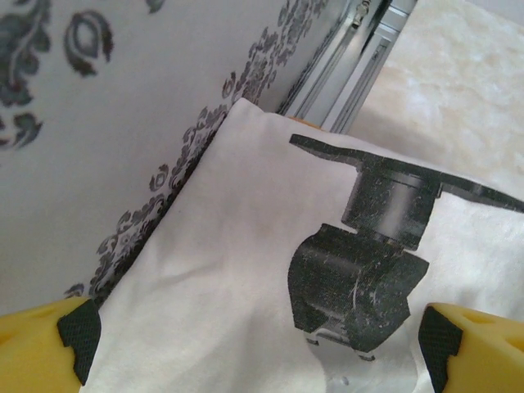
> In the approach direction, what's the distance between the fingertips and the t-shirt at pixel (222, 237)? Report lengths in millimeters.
Approximately 68 mm
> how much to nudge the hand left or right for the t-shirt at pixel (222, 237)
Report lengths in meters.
Left 0.02 m
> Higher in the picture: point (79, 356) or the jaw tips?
The jaw tips
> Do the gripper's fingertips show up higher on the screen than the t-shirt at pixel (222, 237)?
No
